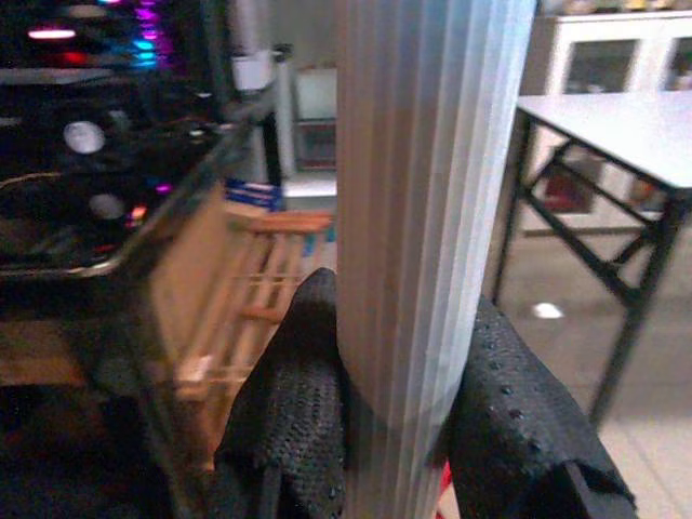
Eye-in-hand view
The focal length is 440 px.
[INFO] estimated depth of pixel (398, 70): 6.6 centimetres
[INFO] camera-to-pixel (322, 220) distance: 104.6 centimetres
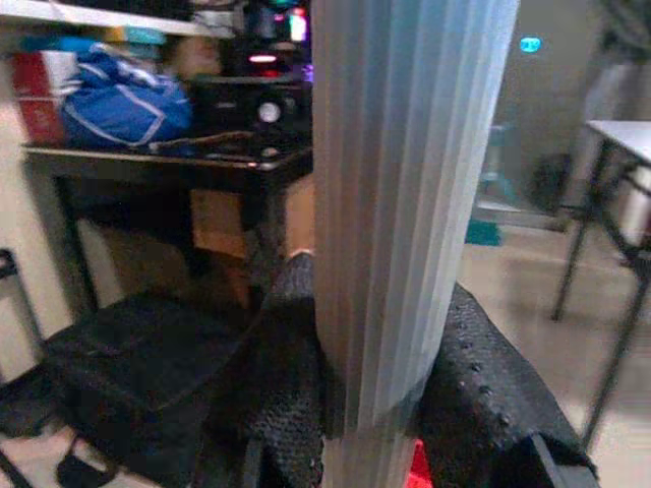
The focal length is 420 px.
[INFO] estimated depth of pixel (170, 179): 84.5 centimetres
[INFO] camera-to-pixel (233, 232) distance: 95.5 centimetres
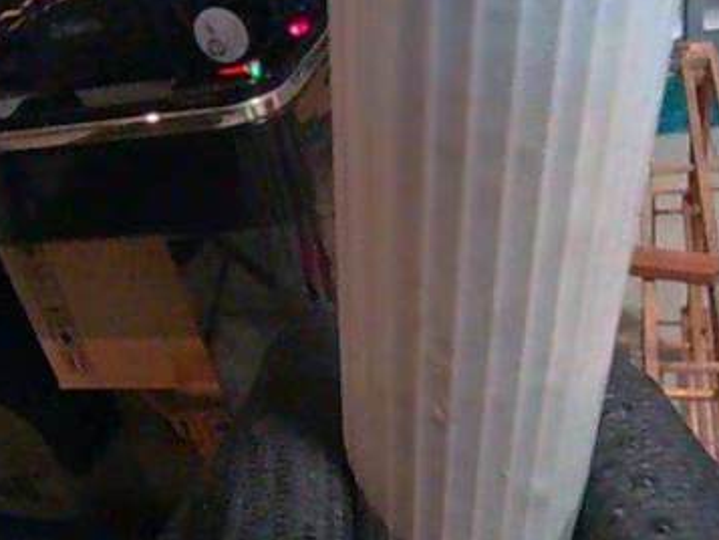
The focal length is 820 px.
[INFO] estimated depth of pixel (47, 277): 62.5 centimetres
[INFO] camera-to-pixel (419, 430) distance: 6.0 centimetres
